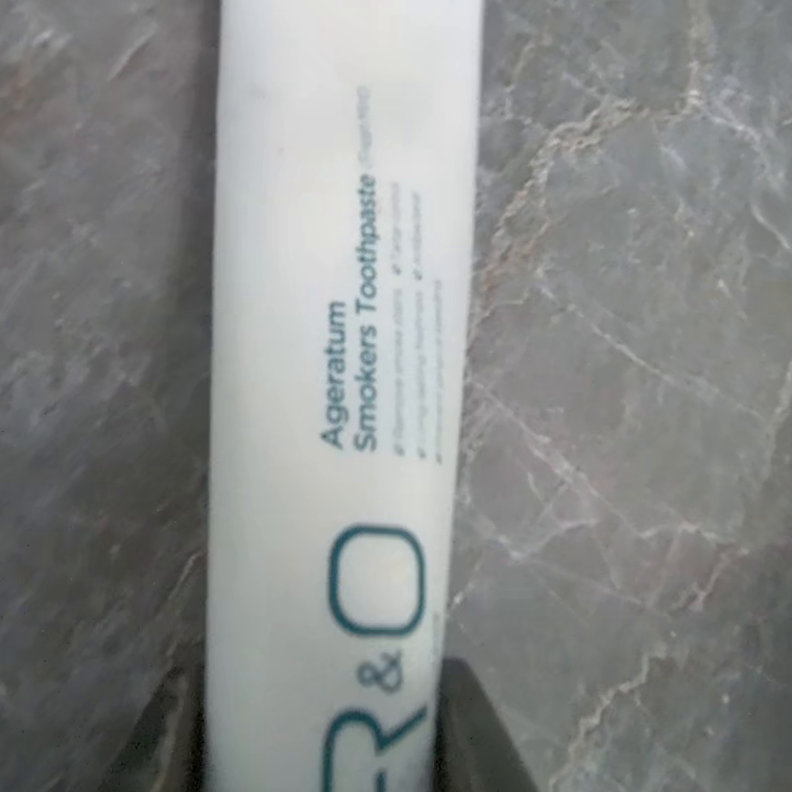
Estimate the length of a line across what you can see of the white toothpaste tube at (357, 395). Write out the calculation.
Actual size ≈ 3.5 cm
Opposite edges: (211, 391), (462, 398)
Size in pixels = √((462 − 211)² + (398 − 391)²) = 251 px
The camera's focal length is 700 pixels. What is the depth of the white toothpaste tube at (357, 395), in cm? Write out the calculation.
Distance from the camera = focal length × actual size ÷ size in pixels = 700 × 3.5 ÷ 251 = 9.8 cm
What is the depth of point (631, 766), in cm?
10.7
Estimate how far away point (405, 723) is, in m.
0.081
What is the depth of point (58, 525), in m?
0.091
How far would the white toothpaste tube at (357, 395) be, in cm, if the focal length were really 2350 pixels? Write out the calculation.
Distance from the camera = focal length × actual size ÷ size in pixels = 2350 × 3.5 ÷ 251 = 32.8 cm
